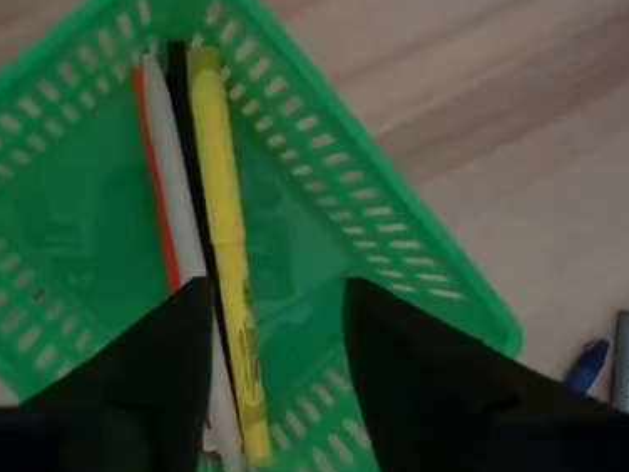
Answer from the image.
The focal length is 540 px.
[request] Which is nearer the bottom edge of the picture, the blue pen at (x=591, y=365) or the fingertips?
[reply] the blue pen at (x=591, y=365)
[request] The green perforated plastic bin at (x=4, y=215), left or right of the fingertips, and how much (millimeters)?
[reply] 88mm to the left
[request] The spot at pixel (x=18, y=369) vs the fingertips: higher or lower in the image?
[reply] lower
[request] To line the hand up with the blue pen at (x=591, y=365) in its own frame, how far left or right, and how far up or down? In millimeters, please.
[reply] 137mm to the right, then 81mm down
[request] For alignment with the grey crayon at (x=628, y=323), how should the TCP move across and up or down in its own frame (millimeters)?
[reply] 155mm to the right, then 67mm down
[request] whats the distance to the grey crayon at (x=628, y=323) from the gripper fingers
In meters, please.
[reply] 0.196m
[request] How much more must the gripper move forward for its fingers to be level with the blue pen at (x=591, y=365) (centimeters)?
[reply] 9.1cm
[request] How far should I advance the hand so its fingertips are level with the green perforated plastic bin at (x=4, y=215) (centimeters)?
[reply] 7.2cm
